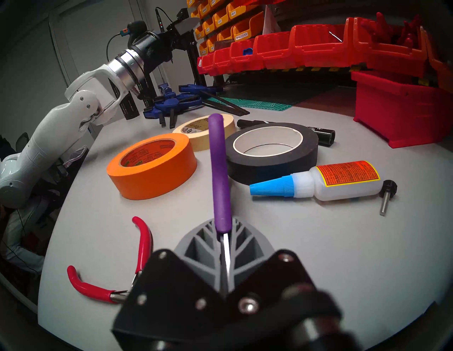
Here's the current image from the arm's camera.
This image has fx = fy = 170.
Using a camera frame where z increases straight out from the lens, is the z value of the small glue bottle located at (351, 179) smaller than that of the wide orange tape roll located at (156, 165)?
Yes.
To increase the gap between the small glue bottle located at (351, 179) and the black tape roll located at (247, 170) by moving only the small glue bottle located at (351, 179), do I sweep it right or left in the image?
Right.
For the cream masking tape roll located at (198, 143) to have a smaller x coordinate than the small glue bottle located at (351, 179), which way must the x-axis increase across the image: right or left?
Right.
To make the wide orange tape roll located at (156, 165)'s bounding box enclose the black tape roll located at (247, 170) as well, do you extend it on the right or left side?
Right.
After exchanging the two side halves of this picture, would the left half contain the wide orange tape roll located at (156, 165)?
No.
